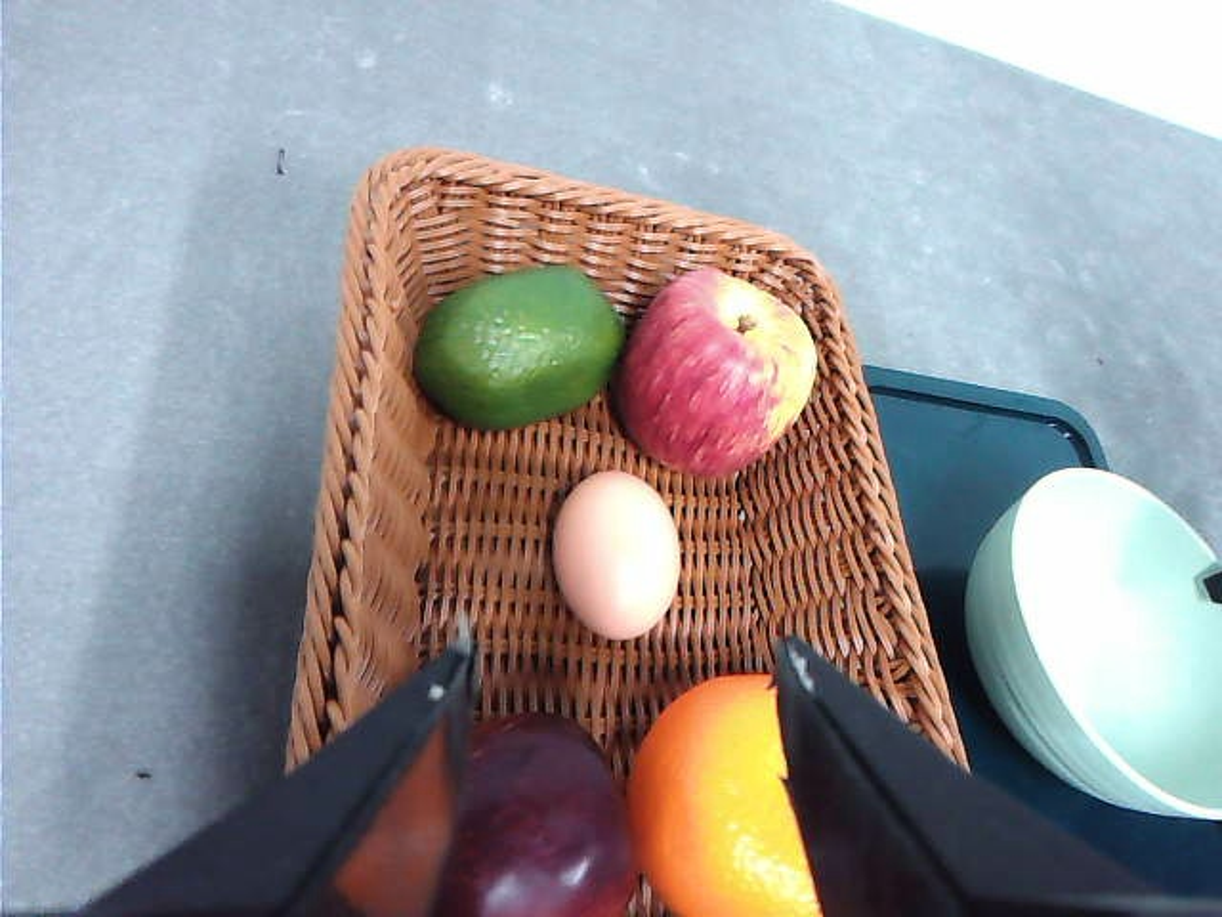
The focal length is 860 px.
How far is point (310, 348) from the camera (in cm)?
33.3
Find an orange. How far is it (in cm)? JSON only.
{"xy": [728, 814], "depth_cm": 23.1}
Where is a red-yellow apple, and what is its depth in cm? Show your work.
Pixel: (715, 369)
Endpoints: (666, 463), (761, 289)
Size in the image = √((761 - 666)² + (463 - 289)²) = 198 px
True size ≈ 7.5 cm
Depth = focal length × true size / size in the image = 860 × 7.5 / 198 = 32.6 cm
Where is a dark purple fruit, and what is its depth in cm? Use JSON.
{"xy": [547, 830], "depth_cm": 20.9}
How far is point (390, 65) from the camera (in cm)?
42.8
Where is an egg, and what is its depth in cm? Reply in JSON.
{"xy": [615, 551], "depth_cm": 28.2}
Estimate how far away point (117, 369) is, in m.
0.302
